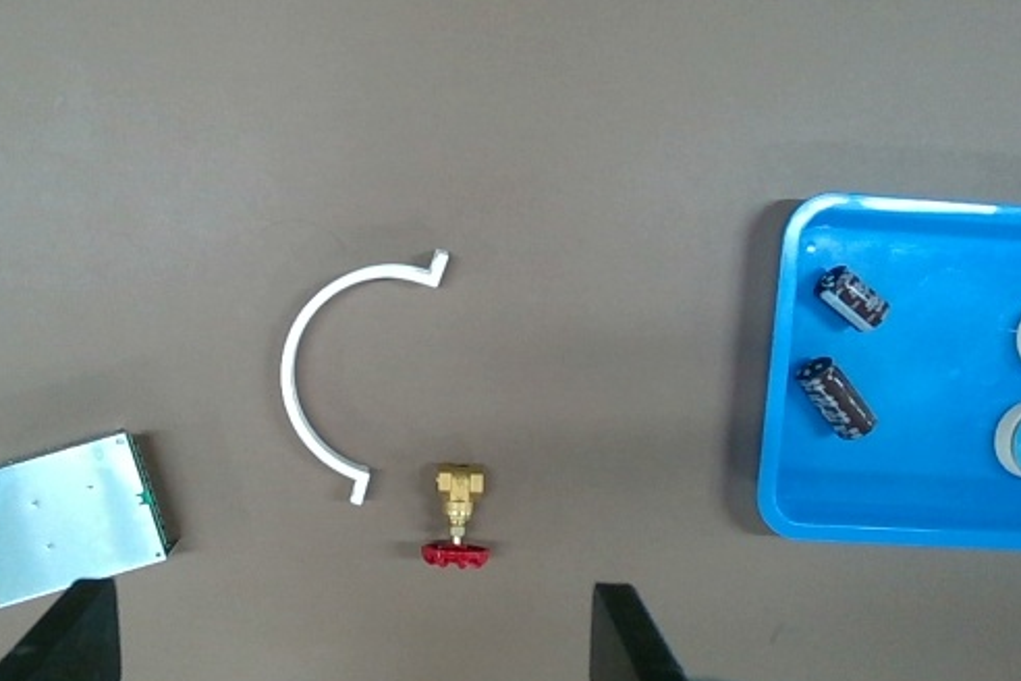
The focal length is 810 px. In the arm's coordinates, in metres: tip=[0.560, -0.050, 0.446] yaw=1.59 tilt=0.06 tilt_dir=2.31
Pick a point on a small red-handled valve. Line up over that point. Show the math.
Small red-handled valve: at (443, 553)
Where the gripper would land: (364, 377)
Error right in the image ~ 0.056 m
Error up in the image ~ -0.129 m
Image right, in the arm's axes = (cos(yaw), sin(yaw)) = (cos(1.59), sin(1.59)) = (-0.019, 1.000)
Image up, in the arm's axes = (-sin(yaw), cos(yaw)) = (-1.000, -0.019)
Move = error right * image right + error up * image up = 0.056 * (-0.019, 1.000) + (-0.129) * (-1.000, -0.019) = (0.128, 0.058) m
Goal = tip + move = (0.560, -0.050) + (0.128, 0.058) = (0.688, 0.008) m
Length of the move = sqrt(0.128**2 + 0.058**2) = 0.141 m
Already lined up (within 0.02 m)? 0.141 >= 0.02, so no
